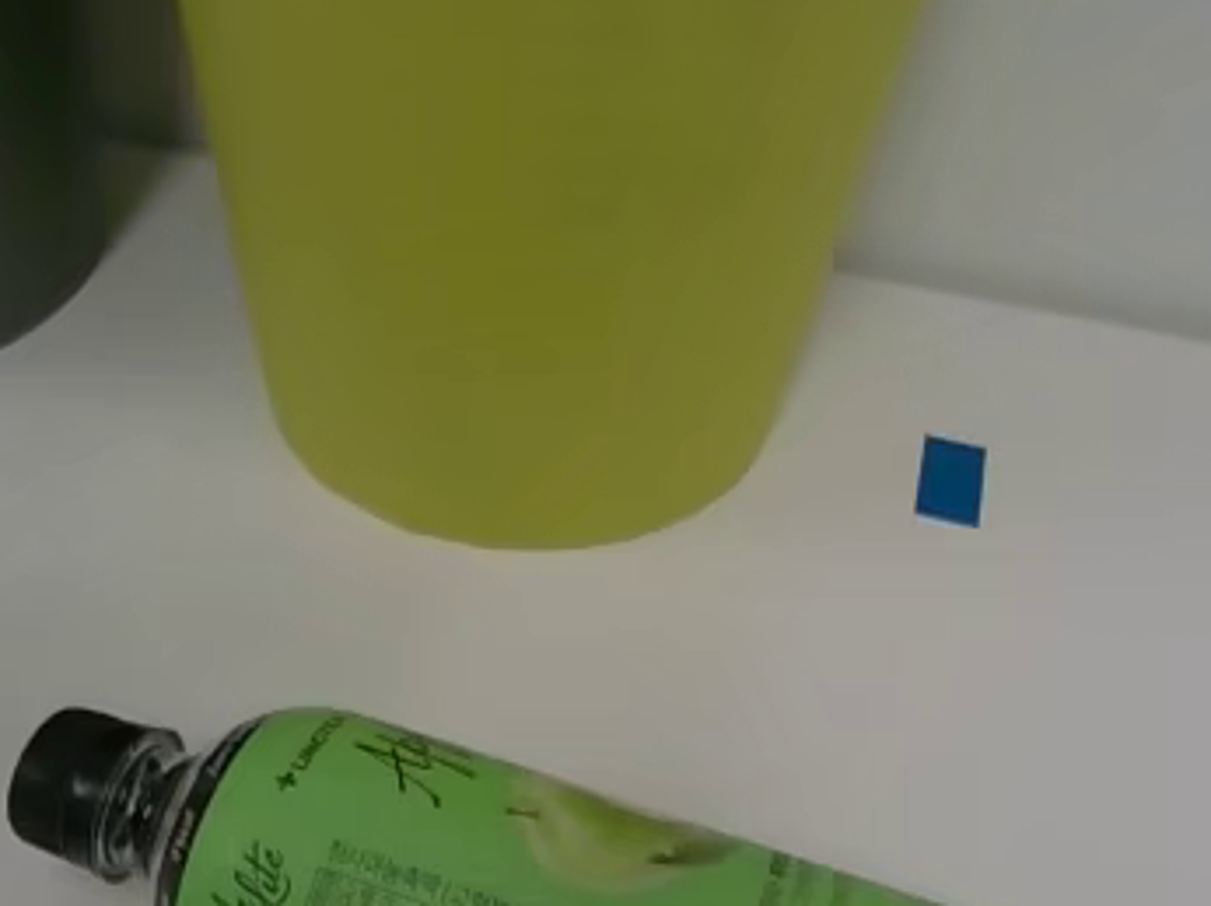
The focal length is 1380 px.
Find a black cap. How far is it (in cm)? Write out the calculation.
Pixel: (64, 774)
Edges: (31, 842), (122, 718)
Span in the image = √((122 - 31)² + (842 - 718)²) = 154 px
Actual span ≈ 3.0 cm
Depth = focal length × actual span / span in the image = 1380 × 3.0 / 154 = 26.9 cm
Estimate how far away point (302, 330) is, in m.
0.349
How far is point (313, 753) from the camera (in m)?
0.250
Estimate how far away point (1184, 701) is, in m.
0.358
